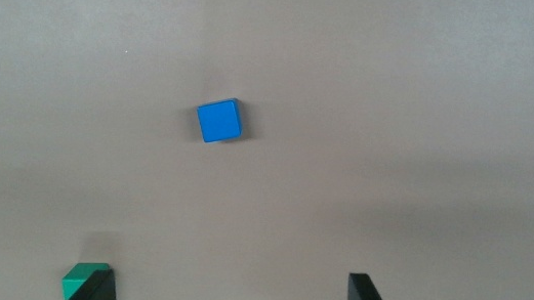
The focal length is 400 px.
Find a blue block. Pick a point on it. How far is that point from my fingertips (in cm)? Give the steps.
Where the fingertips would meet: at (235, 283), depth ≈ 16.4 cm
Blue block: at (219, 117), depth ≈ 52.3 cm
Ahead = object depth - fingertip depth = 52.3 - 16.4 = 35.9 cm
Right of the fingertips ≈ -4.4 cm
Down from the fingertips ≈ -8.8 cm
Straight-line distance = √(ahead² + right² + down²) = √(35.9² + (-4.4)² + (-8.8)²) = 37.2 cm
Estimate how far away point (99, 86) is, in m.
0.567
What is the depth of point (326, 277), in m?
0.611
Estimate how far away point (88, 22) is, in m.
0.551
